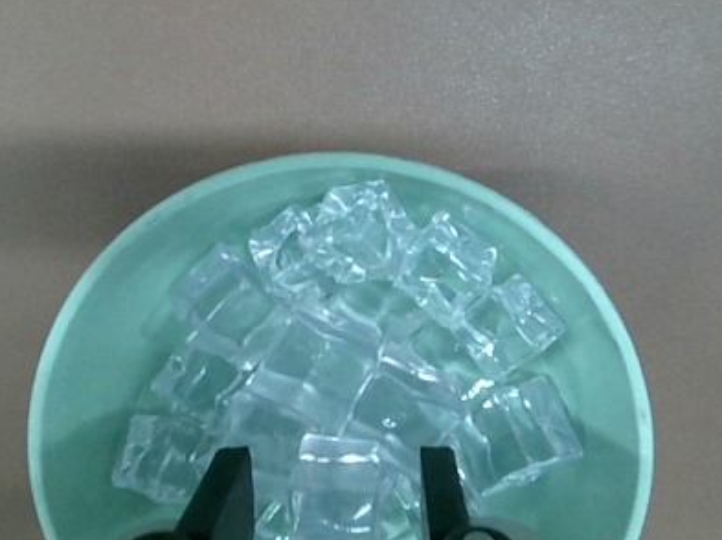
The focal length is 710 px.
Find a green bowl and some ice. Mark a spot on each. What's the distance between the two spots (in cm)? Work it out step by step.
Green bowl: pixel (109, 342), depth ≈ 16.5 cm
Ice: pixel (342, 476), depth ≈ 16.8 cm
Offset across the image ≈ 6.3 cm
Depth offset = 16.8 - 16.5 = 0.3 cm
Straight-line distance = √(offset across the image² + depth offset²) = √(6.3² + 0.3²) = 6.3 cm
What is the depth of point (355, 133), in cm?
19.4
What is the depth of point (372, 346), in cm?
17.0
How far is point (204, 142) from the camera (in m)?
0.196
